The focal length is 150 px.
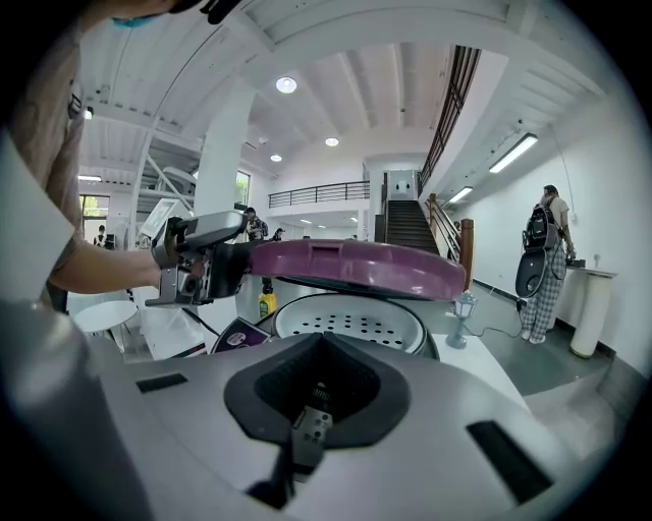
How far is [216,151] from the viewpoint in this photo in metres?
0.890

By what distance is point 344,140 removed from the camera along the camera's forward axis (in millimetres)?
6237

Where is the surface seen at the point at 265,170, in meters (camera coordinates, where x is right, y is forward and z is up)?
(-3.173, 7.252, 4.666)

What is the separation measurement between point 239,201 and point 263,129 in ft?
11.420

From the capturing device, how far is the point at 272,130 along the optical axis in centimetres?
534.4

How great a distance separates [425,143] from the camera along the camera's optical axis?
4.878 m

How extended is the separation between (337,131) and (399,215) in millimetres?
4983

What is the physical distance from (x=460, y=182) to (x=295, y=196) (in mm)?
6842

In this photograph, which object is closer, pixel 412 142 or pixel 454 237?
pixel 454 237

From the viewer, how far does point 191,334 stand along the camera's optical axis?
122.4 cm

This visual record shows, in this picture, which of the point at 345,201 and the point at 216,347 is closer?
the point at 216,347

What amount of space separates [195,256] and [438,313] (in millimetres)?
2266

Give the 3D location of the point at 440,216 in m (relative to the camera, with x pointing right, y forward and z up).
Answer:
(2.702, 3.045, 0.978)

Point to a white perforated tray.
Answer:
(351, 321)

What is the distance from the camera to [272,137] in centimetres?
574.6

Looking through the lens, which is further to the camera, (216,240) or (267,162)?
(267,162)

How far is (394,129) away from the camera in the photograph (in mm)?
5283

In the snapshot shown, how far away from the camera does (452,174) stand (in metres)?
2.363

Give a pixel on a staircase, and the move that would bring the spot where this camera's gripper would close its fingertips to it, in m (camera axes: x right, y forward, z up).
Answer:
(408, 219), offset (2.517, 4.154, 1.226)
